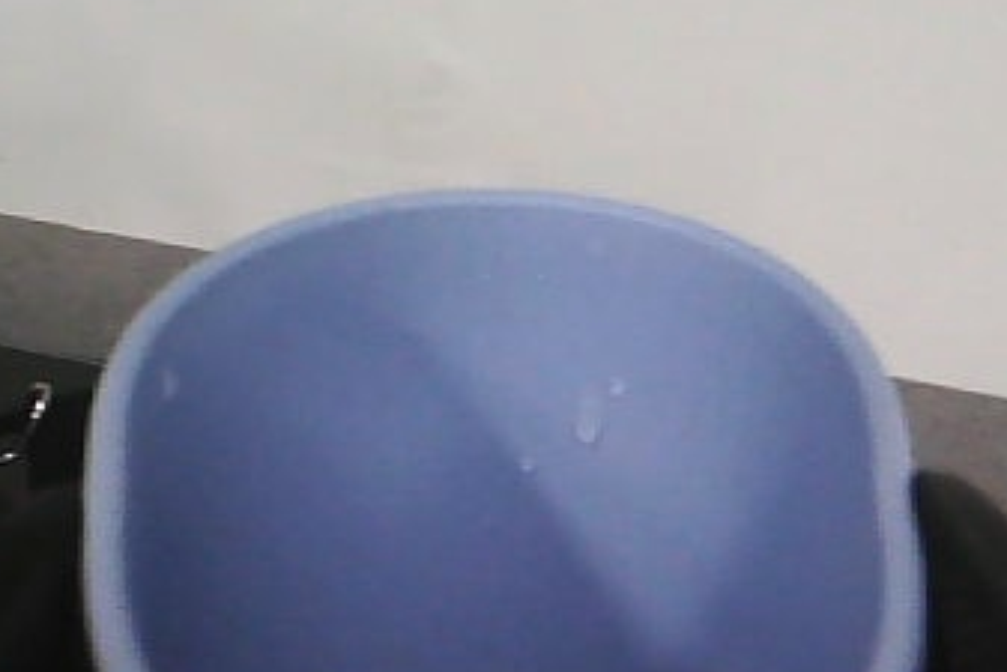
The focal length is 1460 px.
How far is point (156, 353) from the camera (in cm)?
11.0
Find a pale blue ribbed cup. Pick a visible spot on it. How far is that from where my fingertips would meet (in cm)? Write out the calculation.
Where the fingertips would meet: pixel (510, 593), depth ≈ 11.7 cm
Pale blue ribbed cup: pixel (506, 568), depth ≈ 13.6 cm
Forward = object depth - fingertip depth = 13.6 - 11.7 = 1.9 cm
Right of the fingertips ≈ 0.0 cm
Down from the fingertips ≈ 0.3 cm
Straight-line distance = sqrt(forward^2 + right^2 + down^2) = sqrt(1.9^2 + 0.0^2 + 0.3^2) = 1.9 cm
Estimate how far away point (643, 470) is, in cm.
13.1
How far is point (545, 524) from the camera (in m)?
0.135
